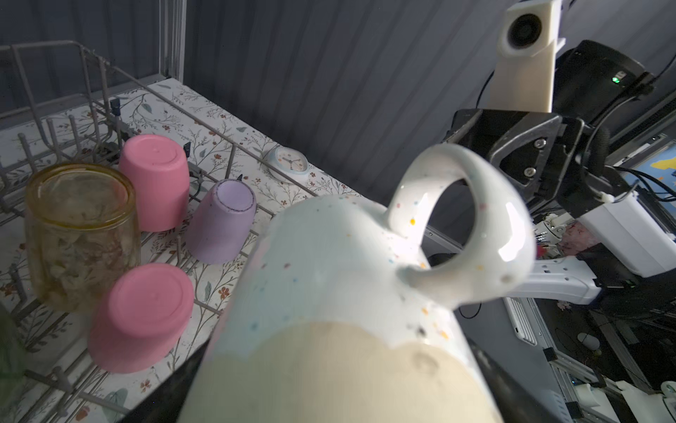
the lilac cup is the destination; in depth from the camera, the pale round clock goes closer
The lilac cup is the target; the vertical direction the pale round clock needs to travel in the image is down.
With the camera unmoved, the horizontal direction the lilac cup must move in to be centred is right.
